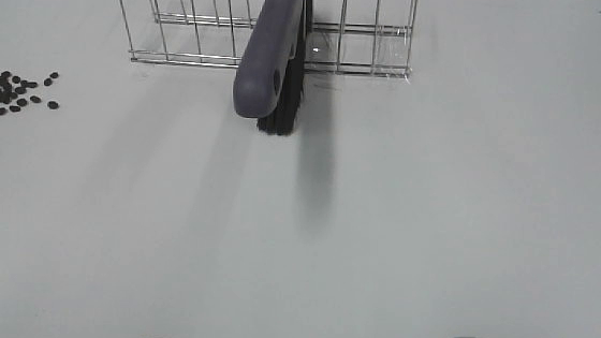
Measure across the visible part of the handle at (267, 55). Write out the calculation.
Actual size ≈ 2.8 cm
Edge pixels: (246, 48), (286, 62)
Apparent size = √((286 − 246)² + (62 − 48)²) = 42 px
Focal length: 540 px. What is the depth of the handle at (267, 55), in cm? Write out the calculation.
Distance from the camera = focal length × actual size ÷ apparent size = 540 × 2.8 ÷ 42 = 36.0 cm
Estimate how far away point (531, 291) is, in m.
0.404
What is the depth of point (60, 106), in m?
0.526
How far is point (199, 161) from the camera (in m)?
0.484
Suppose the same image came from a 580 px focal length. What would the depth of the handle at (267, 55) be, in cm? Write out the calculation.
Distance from the camera = focal length × actual size ÷ apparent size = 580 × 2.8 ÷ 42 = 38.7 cm
